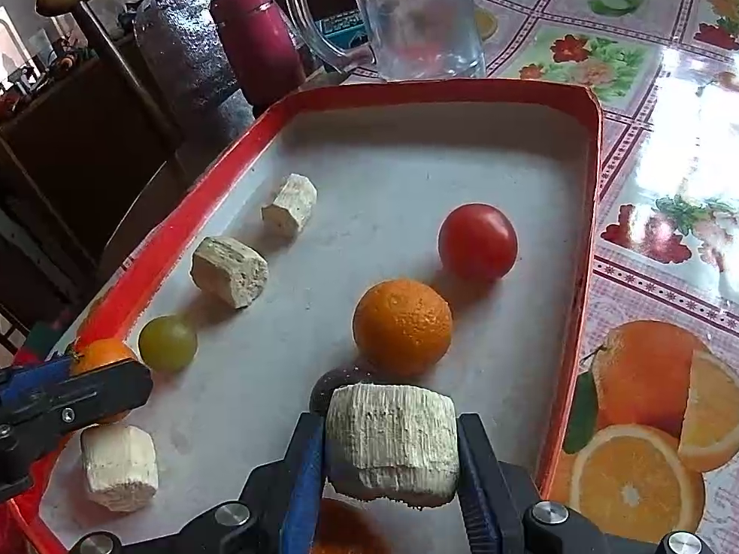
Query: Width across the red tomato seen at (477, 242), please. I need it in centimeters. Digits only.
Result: 3.1
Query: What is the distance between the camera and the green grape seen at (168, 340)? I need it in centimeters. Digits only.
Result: 18.6
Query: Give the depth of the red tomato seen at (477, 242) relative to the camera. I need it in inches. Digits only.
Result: 6.7
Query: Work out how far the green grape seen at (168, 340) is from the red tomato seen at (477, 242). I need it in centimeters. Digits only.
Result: 13.6
